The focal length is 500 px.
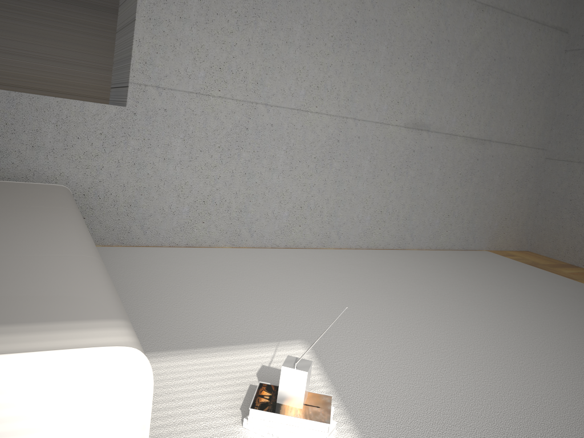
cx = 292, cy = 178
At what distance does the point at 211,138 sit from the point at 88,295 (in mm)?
2692

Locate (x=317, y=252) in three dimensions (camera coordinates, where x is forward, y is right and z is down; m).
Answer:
(4.35, 0.22, 0.64)

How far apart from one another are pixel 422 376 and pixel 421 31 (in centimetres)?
338

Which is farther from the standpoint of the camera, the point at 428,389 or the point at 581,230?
the point at 581,230

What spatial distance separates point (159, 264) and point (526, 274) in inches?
130

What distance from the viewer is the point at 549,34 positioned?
5502 mm

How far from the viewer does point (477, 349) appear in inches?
104

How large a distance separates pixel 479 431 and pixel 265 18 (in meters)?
3.17

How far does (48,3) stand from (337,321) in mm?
6242

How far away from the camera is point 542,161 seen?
227 inches

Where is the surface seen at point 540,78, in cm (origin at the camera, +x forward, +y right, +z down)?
(554, 274, -110)

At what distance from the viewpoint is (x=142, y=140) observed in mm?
3664

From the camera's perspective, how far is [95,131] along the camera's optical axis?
3510mm

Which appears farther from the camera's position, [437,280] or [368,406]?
[437,280]

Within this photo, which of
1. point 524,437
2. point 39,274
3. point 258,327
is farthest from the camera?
point 258,327

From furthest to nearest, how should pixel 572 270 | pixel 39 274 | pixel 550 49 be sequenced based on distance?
pixel 550 49 → pixel 572 270 → pixel 39 274

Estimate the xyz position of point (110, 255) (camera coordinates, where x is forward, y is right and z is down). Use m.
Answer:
(3.42, -1.23, 0.52)

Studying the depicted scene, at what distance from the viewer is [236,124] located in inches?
157

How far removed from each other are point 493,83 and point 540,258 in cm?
198

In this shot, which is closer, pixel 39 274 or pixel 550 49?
pixel 39 274

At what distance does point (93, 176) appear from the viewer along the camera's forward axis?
355 centimetres

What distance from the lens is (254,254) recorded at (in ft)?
13.1

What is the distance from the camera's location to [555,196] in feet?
18.5
